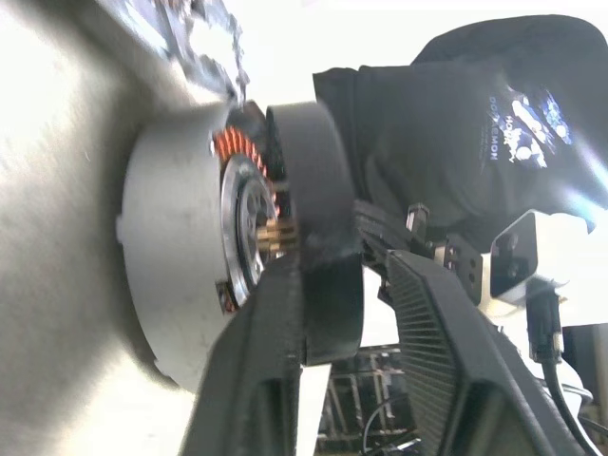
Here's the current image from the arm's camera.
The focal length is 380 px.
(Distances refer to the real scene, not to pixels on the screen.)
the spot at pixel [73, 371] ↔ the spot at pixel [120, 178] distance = 5 cm
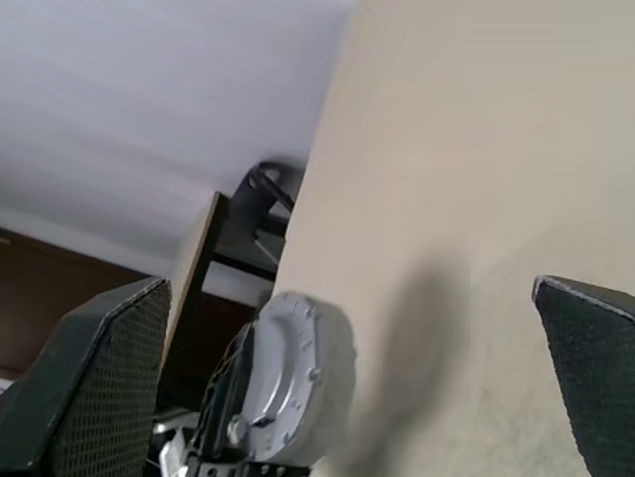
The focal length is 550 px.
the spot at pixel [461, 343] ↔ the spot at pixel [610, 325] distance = 21 cm
